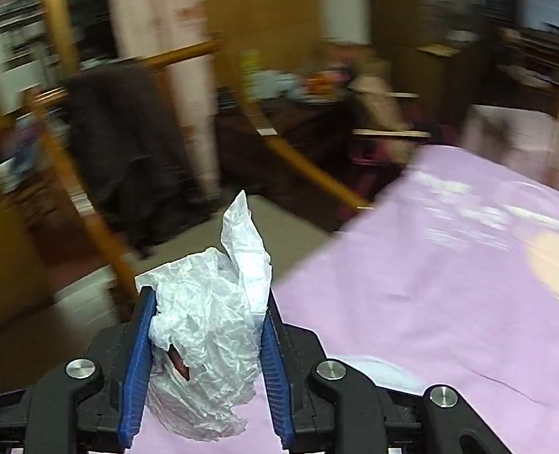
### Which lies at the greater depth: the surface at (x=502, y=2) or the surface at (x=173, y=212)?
The surface at (x=502, y=2).

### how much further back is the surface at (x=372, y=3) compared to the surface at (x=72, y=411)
1.96 m.

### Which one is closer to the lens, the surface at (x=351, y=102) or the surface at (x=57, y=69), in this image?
The surface at (x=351, y=102).

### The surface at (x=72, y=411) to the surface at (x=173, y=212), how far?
0.95 m.

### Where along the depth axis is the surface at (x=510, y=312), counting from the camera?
0.44 m.

